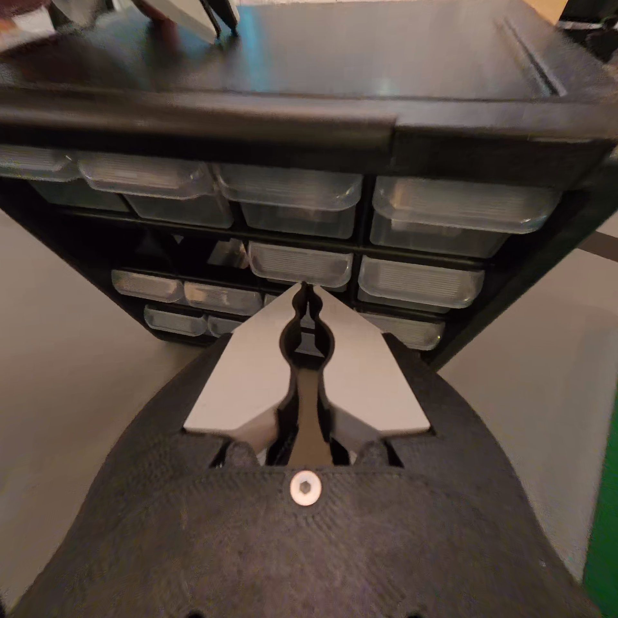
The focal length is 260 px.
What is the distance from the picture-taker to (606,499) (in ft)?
0.604

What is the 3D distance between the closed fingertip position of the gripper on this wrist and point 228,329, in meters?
0.103

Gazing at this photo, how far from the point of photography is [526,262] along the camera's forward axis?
0.094 m

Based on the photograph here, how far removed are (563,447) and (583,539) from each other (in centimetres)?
5.9

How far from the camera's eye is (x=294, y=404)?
8.0cm

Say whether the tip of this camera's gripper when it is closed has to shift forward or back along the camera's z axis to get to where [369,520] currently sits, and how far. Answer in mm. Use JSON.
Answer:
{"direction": "back", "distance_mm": 107}

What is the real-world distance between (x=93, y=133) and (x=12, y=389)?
0.309 meters

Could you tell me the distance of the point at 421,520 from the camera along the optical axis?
0.149 ft

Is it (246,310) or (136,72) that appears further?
(246,310)

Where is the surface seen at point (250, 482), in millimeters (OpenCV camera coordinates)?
(-11, 33, 50)

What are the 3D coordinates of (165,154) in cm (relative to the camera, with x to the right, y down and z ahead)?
(-4.9, -5.3, 8.9)

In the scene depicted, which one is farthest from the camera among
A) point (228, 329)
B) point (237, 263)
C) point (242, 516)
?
point (228, 329)

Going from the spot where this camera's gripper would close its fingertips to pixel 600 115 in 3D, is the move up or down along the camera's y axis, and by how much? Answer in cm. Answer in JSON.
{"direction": "up", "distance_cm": 3.2}

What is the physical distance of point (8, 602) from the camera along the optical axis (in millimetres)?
175

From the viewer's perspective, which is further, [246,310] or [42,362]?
[42,362]

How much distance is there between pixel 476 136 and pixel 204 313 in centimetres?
20.7

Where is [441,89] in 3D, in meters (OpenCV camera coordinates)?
(0.040, -0.065, 0.077)

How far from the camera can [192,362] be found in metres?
0.082

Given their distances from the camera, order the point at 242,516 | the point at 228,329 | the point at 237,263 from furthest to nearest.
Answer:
the point at 228,329, the point at 237,263, the point at 242,516

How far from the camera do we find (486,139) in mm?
65

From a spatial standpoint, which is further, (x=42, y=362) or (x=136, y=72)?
(x=42, y=362)

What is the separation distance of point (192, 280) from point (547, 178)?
0.594ft

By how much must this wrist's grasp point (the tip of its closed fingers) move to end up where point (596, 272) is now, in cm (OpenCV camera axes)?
(33.5, -2.8, 15.0)

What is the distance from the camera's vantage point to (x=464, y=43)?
3.91 inches

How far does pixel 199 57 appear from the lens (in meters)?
0.107

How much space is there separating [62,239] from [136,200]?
0.237 feet

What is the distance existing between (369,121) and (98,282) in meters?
0.208
